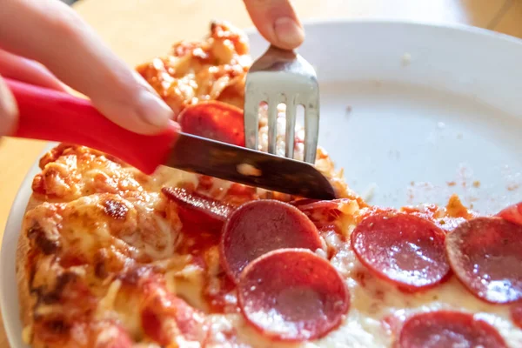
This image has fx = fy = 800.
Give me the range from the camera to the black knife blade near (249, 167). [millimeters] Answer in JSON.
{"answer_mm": 359}
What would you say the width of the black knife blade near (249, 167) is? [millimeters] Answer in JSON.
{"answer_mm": 15}
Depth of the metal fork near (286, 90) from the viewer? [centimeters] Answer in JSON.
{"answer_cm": 38.7}
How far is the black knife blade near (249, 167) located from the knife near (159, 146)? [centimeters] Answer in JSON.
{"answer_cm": 4.1}
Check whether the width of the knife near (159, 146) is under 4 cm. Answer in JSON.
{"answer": true}
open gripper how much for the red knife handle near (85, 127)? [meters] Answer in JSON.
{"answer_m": 0.017}
